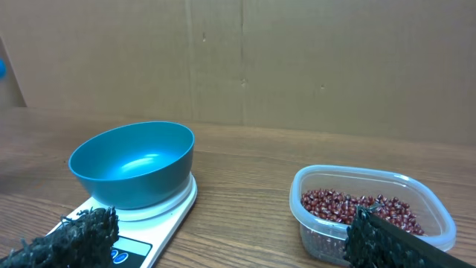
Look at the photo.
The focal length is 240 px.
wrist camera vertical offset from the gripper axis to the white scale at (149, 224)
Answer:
16.6 centimetres down.
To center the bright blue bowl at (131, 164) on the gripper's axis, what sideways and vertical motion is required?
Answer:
17.7 centimetres left and 14.3 centimetres down.
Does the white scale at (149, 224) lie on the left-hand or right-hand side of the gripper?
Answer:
Left.
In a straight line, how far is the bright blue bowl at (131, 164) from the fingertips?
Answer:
35.4 centimetres.
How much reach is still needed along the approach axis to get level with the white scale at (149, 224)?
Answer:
16.1 centimetres.
